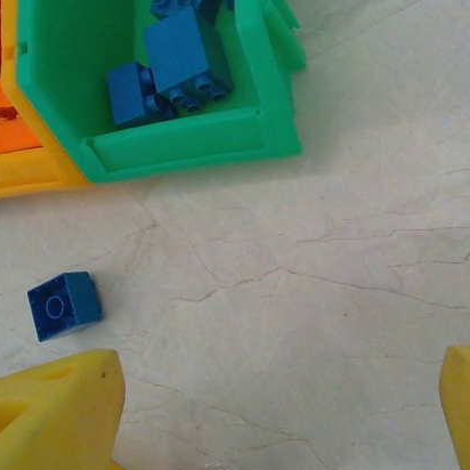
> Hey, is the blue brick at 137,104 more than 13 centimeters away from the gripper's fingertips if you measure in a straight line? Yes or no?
Yes.
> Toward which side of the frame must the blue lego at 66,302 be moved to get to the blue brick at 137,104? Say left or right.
Right.
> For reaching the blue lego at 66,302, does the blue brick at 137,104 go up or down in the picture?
Down.
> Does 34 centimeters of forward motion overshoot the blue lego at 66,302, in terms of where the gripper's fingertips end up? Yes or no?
Yes.
